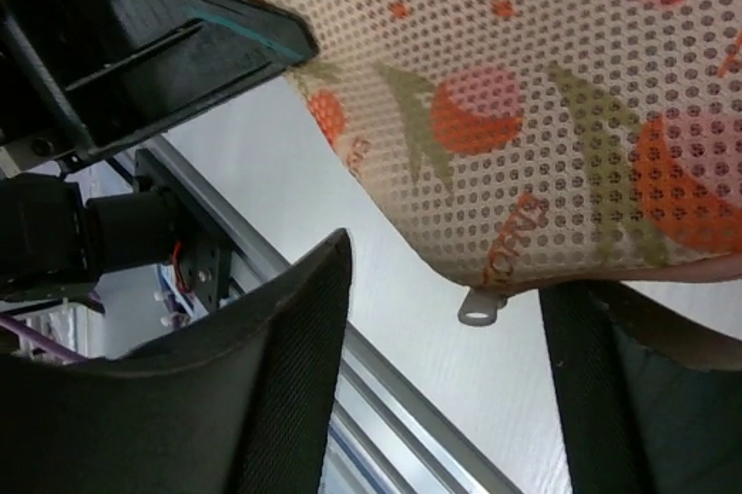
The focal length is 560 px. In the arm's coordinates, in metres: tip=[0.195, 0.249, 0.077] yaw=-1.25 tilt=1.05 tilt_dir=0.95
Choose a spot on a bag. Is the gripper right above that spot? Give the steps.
Bag: at (567, 36)
Where the gripper would land: (579, 212)
Gap right in the picture ≈ 0.038 m, ignoring height (the point only appears left of the landing spot because of the viewpoint)
Gap up in the picture ≈ 0.051 m
Picture right, in the arm's axes = (cos(yaw), sin(yaw)) = (cos(-1.25), sin(-1.25)) = (0.315, -0.949)
Picture up, in the arm's axes = (-sin(yaw), cos(yaw)) = (0.949, 0.315)
Move = gap right × picture right + gap up × picture up = 0.038 × (0.315, -0.949) + 0.051 × (0.949, 0.315) = (0.060, -0.020) m
Target = tip + move = (0.195, 0.249) + (0.060, -0.020) = (0.255, 0.229) m
Length of the move = √(0.060² + (-0.020)²) = 0.063 m
Lined up (within 0.02 m)? 0.063 ≥ 0.02, so no
